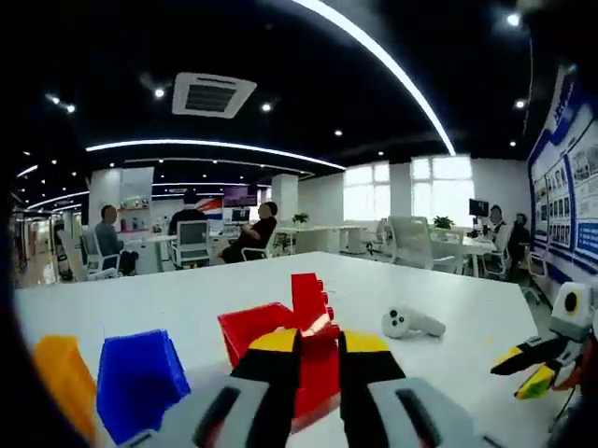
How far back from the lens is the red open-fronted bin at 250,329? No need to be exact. 0.3 meters.
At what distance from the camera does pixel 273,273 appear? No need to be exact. 0.8 meters.
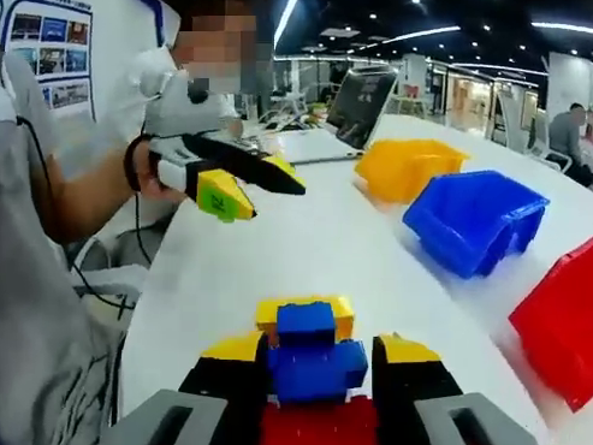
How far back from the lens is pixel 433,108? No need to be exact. 4.8 meters.
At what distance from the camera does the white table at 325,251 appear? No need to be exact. 0.3 meters.
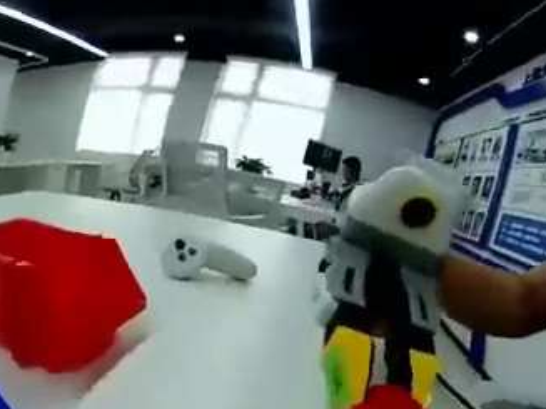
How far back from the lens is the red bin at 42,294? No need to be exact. 0.2 meters.
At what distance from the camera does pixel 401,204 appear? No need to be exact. 0.2 meters.
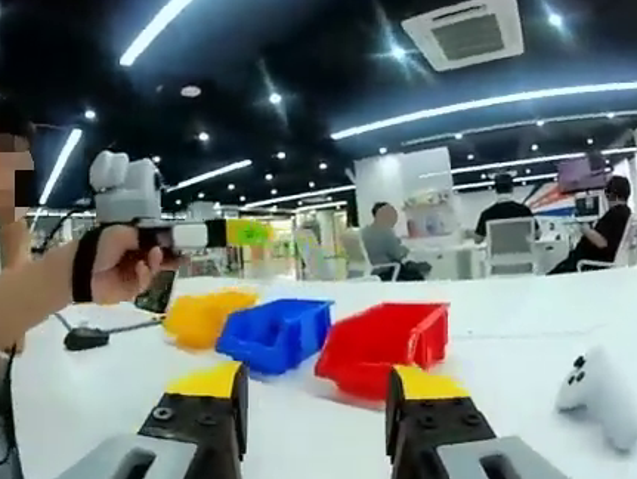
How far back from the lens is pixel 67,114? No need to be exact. 2.7 meters.
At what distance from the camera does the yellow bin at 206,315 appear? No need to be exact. 0.5 meters.
